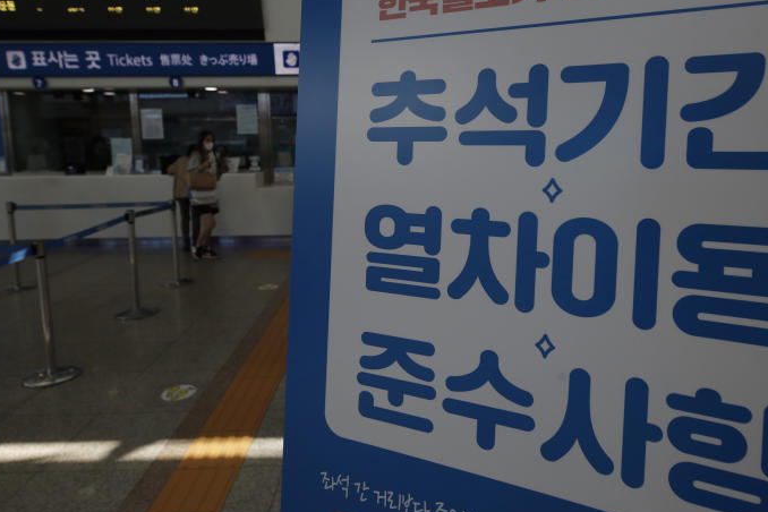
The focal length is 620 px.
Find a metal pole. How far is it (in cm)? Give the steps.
Pixel: (47, 330)
Endpoints: (39, 241), (52, 385)
Size in the image = √((52 - 39)² + (385 - 241)²) = 145 px
Actual size ≈ 105.1 cm
Distance = focal length × actual size / size in the image = 620 × 105.1 / 145 = 449.4 cm
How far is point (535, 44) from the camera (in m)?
2.08
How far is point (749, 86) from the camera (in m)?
1.94
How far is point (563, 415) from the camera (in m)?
2.04
